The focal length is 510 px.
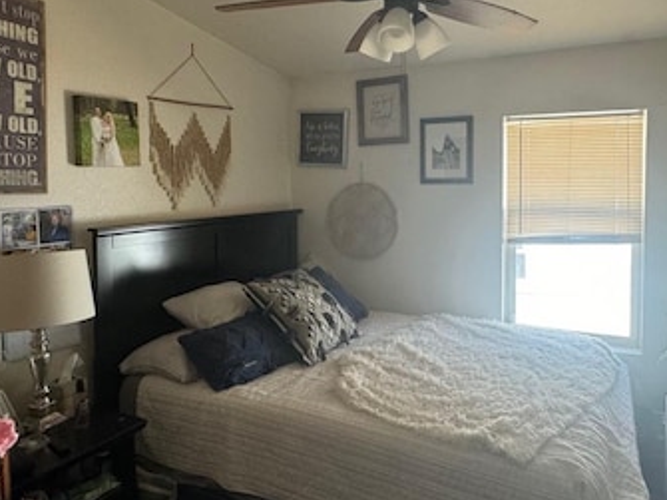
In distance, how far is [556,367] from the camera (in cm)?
236

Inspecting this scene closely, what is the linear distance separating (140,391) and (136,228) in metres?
0.75

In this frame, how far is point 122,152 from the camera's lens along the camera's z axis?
8.28ft

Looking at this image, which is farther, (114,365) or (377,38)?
(114,365)

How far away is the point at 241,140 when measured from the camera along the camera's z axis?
3342 mm

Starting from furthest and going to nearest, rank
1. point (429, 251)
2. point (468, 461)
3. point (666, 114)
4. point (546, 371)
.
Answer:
point (429, 251)
point (666, 114)
point (546, 371)
point (468, 461)

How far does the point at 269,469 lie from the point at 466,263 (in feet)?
6.19

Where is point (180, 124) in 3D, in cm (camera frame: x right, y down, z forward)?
(-86, -72, 286)

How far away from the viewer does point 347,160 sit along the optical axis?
3.65 meters

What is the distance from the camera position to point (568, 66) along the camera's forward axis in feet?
9.67

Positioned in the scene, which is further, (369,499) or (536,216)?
(536,216)

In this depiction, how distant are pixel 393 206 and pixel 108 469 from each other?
2234 millimetres

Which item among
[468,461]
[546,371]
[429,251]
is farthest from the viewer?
[429,251]

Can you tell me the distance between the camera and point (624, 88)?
2.84 m

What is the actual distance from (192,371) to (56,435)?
542 mm

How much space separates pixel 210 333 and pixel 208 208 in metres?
0.97

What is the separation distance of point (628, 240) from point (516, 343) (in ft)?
3.31

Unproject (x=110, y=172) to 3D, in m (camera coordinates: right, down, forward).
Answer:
(-1.07, -0.39, 2.49)

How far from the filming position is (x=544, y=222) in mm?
3183

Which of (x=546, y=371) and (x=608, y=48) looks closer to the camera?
(x=546, y=371)

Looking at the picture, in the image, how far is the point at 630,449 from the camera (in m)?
1.82

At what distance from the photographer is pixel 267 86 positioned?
3522mm

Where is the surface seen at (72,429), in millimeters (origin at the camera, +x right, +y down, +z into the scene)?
(-983, 664, 2068)
